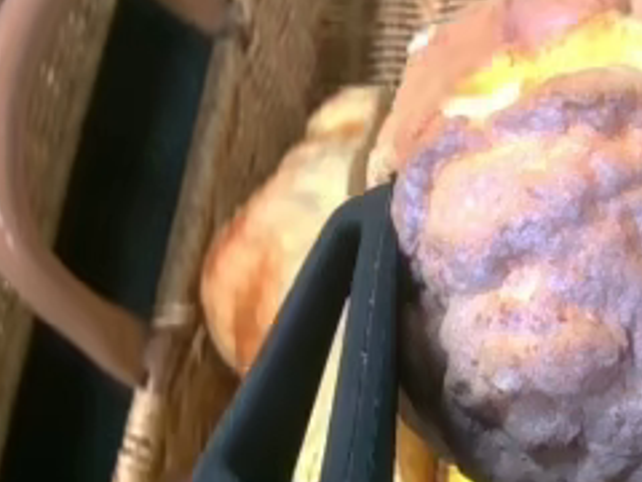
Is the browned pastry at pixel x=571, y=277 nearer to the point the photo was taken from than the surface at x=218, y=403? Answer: yes
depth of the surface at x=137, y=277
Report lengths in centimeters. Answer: 32.6 cm
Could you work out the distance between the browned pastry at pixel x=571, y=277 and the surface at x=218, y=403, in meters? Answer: 0.172 m
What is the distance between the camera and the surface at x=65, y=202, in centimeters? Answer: 34.9 cm
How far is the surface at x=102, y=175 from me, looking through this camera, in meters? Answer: 0.350 m
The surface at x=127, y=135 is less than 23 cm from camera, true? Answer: no
